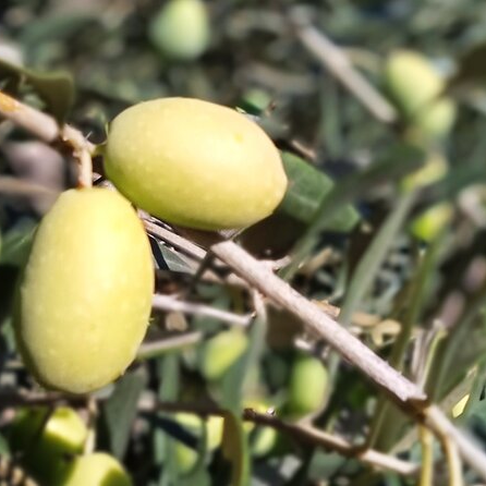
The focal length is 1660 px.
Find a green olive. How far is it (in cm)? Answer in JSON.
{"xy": [84, 291], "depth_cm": 19.3}
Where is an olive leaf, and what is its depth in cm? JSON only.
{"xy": [313, 195], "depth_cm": 23.1}
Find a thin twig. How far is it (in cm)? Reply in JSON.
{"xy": [204, 411], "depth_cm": 27.7}
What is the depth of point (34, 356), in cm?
19.7
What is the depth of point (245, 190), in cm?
19.5
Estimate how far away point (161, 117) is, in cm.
19.7
